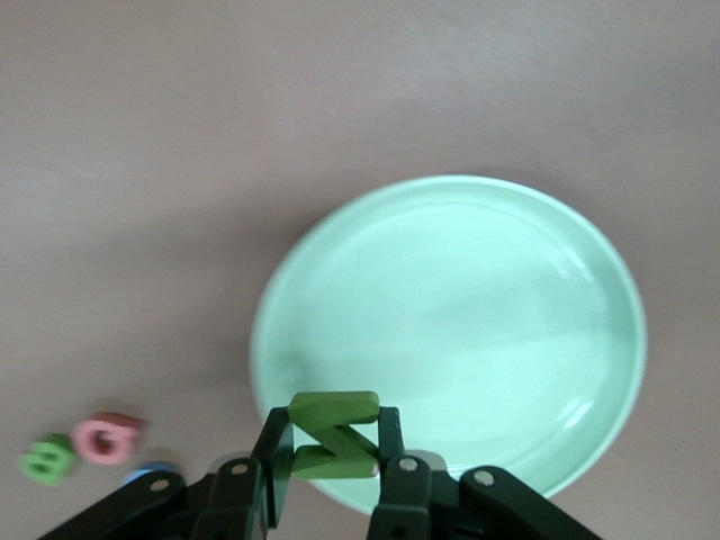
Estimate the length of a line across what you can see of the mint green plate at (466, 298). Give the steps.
Real size ≈ 19.1 cm
Opposite edges: (282, 264), (640, 381)
Apparent size = √((640 - 282)² + (381 - 264)²) = 377 px
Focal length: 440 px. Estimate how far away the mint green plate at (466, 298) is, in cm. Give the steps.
Depth = focal length × real size / apparent size = 440 × 19.1 / 377 = 22.3 cm
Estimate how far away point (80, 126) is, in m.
0.22
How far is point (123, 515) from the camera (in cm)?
9.7
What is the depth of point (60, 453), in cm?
26.9
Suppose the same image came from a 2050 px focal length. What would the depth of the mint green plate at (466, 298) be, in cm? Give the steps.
Depth = focal length × real size / apparent size = 2050 × 19.1 / 377 = 103.9 cm
